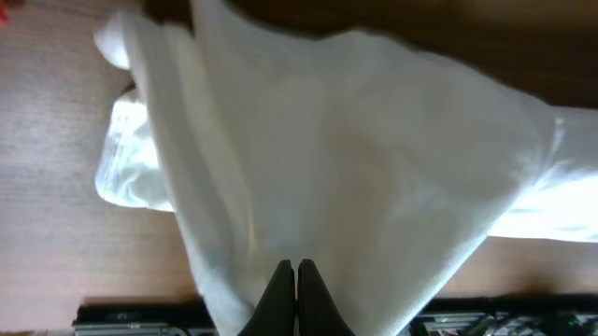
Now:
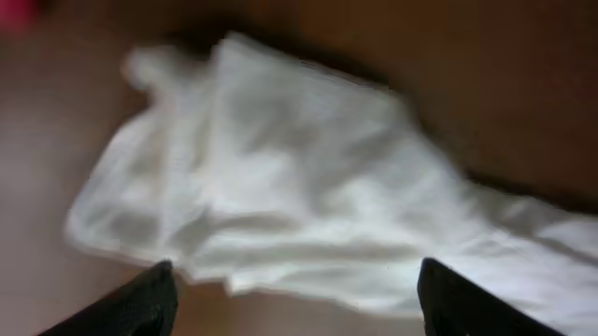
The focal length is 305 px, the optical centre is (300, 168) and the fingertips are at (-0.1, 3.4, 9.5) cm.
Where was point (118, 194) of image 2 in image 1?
[133, 156]
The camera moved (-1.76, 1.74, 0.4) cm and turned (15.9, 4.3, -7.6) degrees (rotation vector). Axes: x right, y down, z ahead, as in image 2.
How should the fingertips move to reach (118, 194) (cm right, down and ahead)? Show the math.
Same point in image 1: (133, 156)
Lens distortion: small
Corrected for the turn = (133, 156) rotated by (-15.9, -4.3, 7.6) degrees = (96, 218)
Shift in y = 218 - 194 = 24 px
Pixels from centre = 218 - 168 = 50 px
Depth = (focal length * move down - pixels from centre * move ahead) / shift = (305 * 1.74 - 50 * 0.4) / 24 = (530.7 - 20) / 24 = 510.7 / 24 = 21.3 cm
Right of the camera ≈ -12.9 cm
Down from the camera ≈ 1.8 cm
Offset = (right, down, depth) - fingertips = (-12.9, 1.8, 21.3) - (-0.1, 3.4, 9.5) = (-12.8, -1.6, 11.8) cm
Would the fingertips close on that exact spot? no
